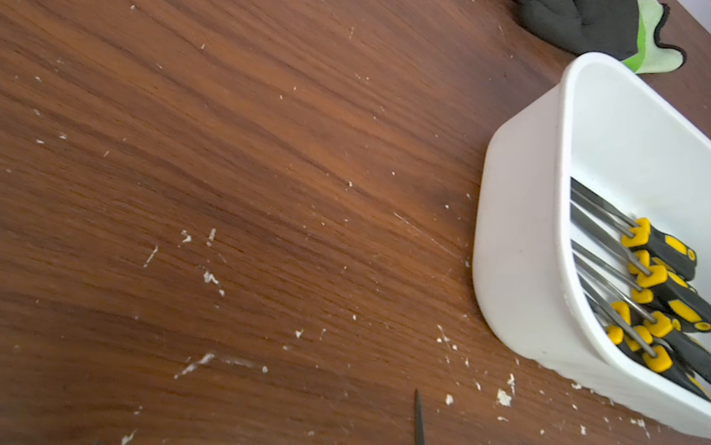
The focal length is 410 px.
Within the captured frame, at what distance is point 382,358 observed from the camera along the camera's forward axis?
202 millimetres

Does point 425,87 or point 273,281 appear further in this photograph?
point 425,87

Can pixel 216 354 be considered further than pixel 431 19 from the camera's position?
No

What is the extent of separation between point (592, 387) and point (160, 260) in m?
0.243

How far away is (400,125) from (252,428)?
16.9 cm

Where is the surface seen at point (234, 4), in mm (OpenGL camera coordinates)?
(-63, 105, -206)

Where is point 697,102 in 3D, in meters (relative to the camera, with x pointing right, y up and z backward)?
(0.355, 0.119, -0.485)

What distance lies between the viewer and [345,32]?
0.242 meters

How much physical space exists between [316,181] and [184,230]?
0.070 m

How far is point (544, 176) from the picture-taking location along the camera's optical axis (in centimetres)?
20.8

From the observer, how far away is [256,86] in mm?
201

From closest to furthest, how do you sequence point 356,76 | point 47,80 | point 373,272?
point 47,80 → point 373,272 → point 356,76

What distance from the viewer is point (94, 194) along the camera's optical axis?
14.9cm

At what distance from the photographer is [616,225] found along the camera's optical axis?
32.2 centimetres

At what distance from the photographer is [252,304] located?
174mm

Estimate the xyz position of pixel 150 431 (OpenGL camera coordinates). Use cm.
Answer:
(-7.6, -7.2, -14.2)

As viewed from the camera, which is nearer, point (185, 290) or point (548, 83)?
point (185, 290)

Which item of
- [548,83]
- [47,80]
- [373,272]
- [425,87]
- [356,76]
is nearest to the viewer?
[47,80]

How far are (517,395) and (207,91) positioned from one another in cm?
22.3

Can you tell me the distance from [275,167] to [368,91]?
0.078m

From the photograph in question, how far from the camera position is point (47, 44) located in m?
0.152

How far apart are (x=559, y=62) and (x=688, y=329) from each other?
20.6 cm

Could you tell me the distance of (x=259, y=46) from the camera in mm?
208
